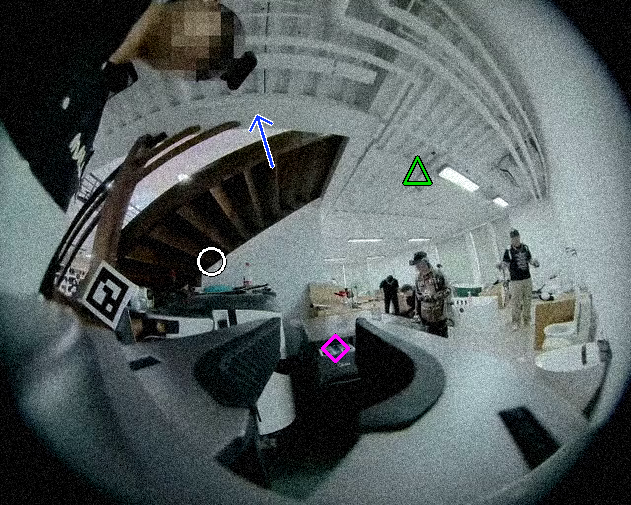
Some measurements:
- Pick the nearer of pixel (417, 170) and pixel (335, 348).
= pixel (335, 348)
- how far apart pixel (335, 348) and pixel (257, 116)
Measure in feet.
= 5.3
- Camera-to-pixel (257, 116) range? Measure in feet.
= 2.9
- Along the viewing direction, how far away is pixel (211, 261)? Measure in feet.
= 5.7
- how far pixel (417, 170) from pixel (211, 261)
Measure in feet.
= 9.9
